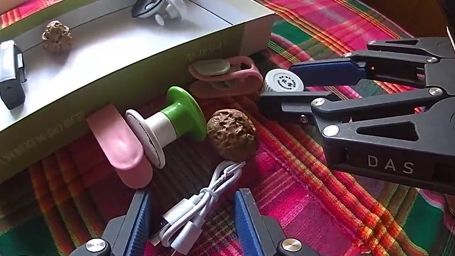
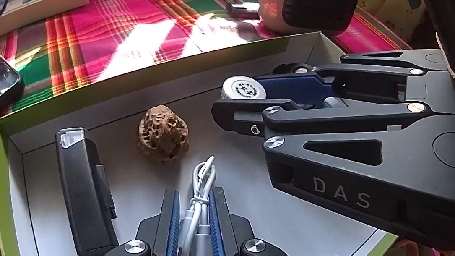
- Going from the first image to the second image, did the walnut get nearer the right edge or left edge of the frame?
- left edge
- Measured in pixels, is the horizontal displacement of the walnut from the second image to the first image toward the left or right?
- right
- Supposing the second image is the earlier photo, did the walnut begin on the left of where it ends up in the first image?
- yes
